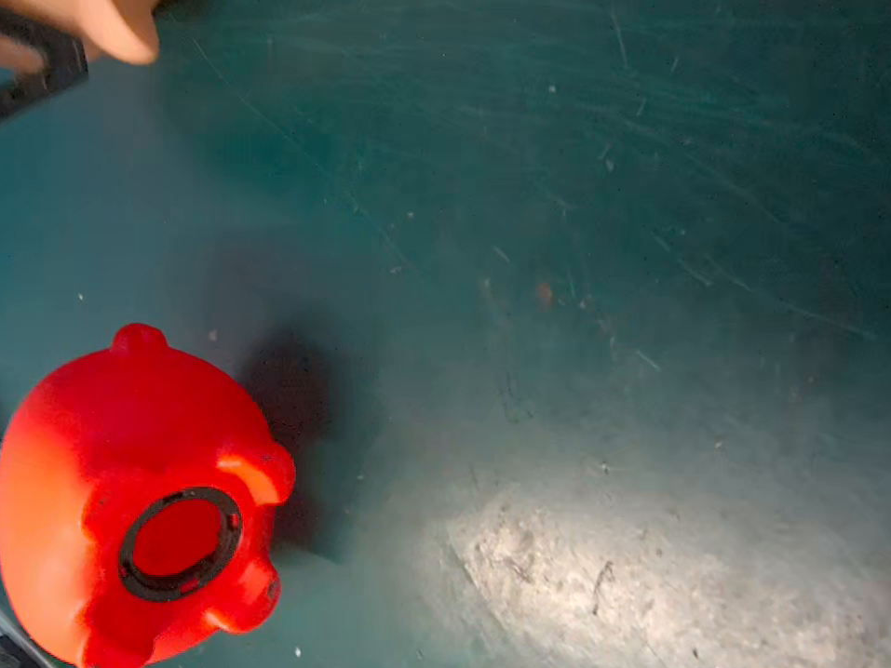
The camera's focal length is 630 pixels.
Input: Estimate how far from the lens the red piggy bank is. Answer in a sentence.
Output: As far as I can tell, the red piggy bank is 20.4 cm from the camera.
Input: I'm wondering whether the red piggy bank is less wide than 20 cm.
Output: yes
